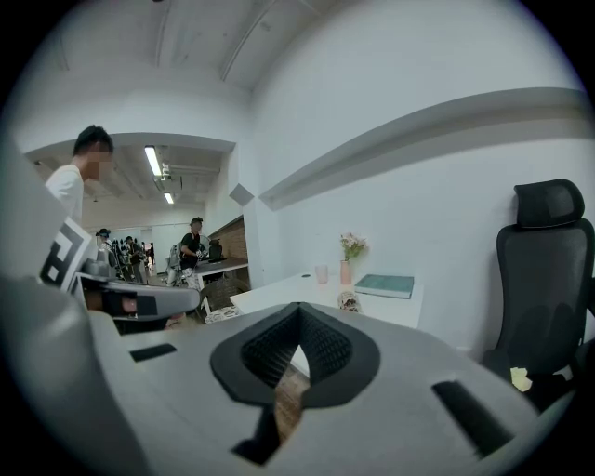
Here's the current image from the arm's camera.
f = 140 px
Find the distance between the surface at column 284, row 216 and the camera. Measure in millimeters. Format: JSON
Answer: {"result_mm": 1346}
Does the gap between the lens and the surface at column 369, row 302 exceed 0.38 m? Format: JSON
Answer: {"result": true}
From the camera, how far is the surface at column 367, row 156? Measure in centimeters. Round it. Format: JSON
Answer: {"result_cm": 67}
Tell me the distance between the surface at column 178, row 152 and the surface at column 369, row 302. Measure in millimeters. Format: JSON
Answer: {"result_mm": 4115}
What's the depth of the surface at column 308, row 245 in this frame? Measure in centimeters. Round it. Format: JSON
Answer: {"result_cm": 111}
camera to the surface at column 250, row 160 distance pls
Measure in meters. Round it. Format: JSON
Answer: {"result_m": 1.39}
